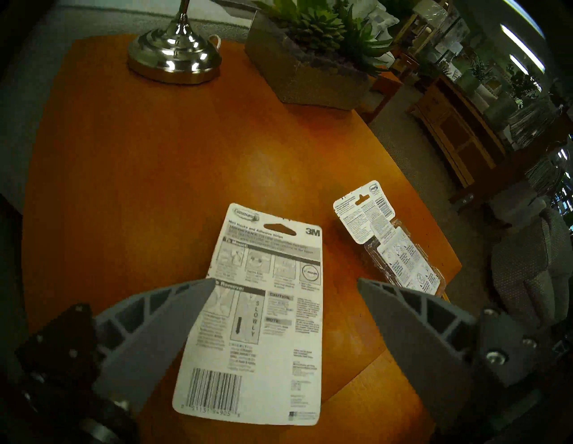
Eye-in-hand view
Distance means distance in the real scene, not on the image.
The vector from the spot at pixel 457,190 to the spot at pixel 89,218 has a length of 114 in.
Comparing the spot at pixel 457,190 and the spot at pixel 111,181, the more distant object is the spot at pixel 457,190.
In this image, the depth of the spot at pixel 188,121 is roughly 10 in.
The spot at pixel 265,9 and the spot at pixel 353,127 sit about 11 in from each other.
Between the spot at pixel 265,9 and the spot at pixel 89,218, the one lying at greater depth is the spot at pixel 265,9.
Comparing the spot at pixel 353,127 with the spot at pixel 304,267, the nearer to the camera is the spot at pixel 304,267.
